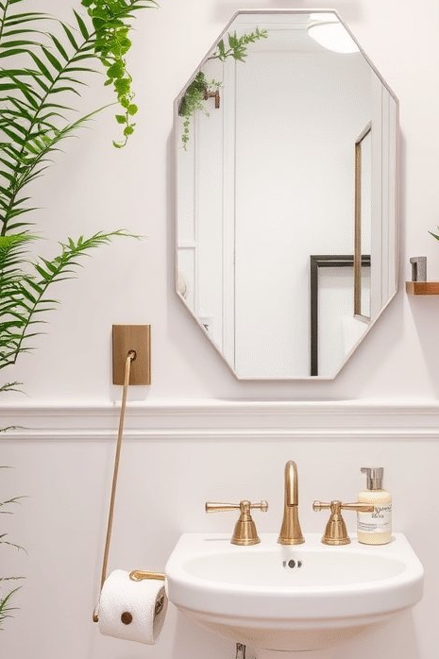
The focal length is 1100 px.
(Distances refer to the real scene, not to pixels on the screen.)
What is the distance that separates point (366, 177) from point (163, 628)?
1.09 m

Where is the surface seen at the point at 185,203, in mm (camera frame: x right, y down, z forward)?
(-73, -275, 2416)

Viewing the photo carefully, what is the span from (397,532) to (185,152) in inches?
37.8

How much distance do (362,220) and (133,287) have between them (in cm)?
52

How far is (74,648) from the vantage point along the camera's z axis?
2.45 meters

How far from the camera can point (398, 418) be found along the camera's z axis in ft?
7.89

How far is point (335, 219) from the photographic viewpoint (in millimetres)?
2390

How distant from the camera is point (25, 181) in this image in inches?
82.1

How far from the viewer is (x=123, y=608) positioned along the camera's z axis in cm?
218

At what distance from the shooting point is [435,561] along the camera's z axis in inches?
95.0

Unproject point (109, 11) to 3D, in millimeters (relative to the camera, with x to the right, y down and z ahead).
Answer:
(-209, -611, 2144)

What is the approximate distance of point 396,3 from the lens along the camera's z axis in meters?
2.40

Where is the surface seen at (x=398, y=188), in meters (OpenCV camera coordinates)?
(0.40, -0.31, 2.41)

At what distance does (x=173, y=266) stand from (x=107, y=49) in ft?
1.64

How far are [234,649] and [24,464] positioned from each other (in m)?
0.62

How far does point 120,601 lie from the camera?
7.18ft

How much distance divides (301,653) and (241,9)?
1.36m

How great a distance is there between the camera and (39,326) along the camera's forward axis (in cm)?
243
